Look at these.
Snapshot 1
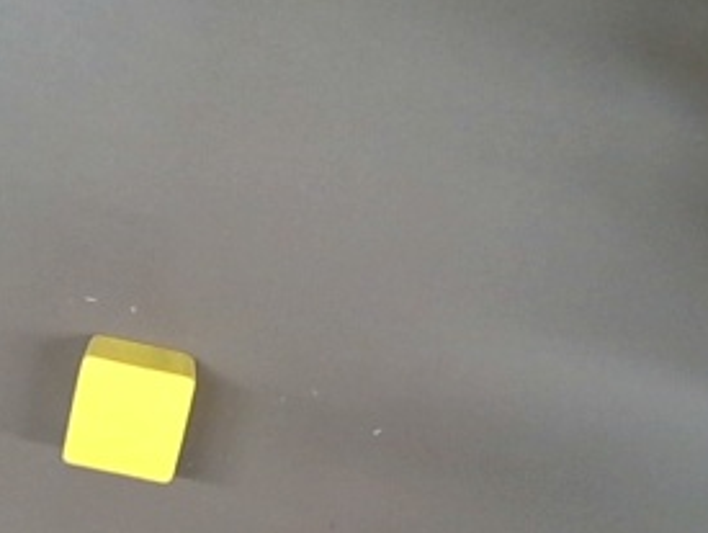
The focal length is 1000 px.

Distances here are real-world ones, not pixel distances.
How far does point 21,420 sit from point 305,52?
216 millimeters
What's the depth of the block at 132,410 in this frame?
418 millimeters
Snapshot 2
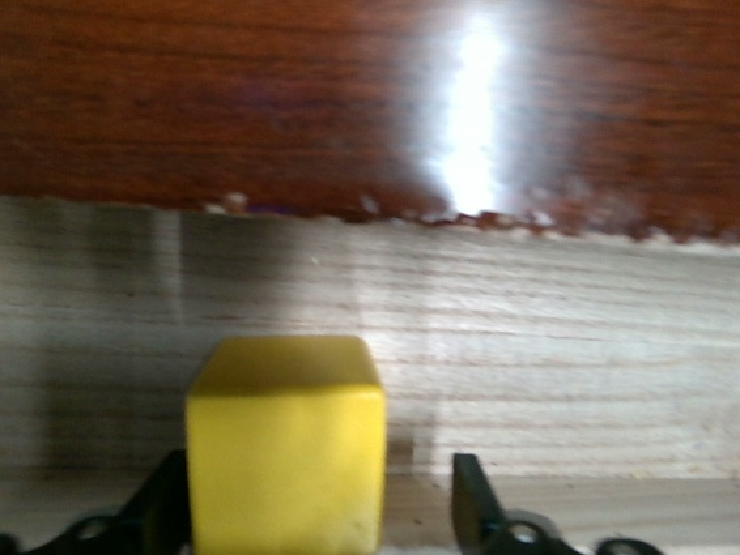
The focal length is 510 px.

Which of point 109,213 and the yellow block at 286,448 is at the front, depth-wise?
the yellow block at 286,448
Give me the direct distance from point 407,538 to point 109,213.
137 millimeters
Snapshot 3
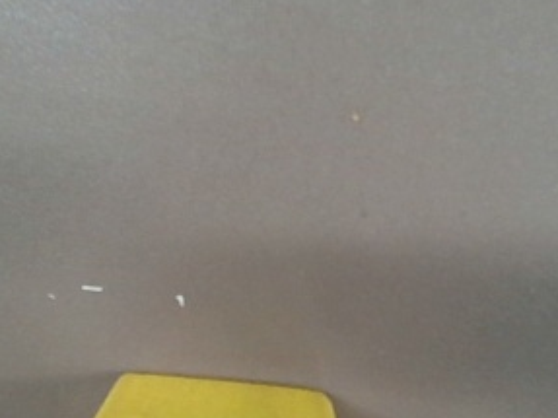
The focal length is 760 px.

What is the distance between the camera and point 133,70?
166 millimeters
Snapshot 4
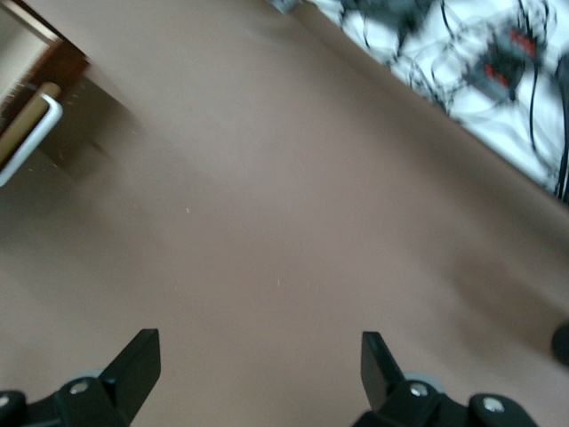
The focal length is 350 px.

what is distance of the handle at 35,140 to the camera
523 millimeters
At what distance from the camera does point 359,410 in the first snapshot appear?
484 millimeters
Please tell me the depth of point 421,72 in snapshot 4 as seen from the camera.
644 millimeters
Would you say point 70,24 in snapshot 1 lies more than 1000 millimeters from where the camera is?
no
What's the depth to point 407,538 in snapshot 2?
152 millimeters
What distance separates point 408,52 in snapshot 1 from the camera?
465 millimeters
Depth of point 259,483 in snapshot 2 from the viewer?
123 millimeters
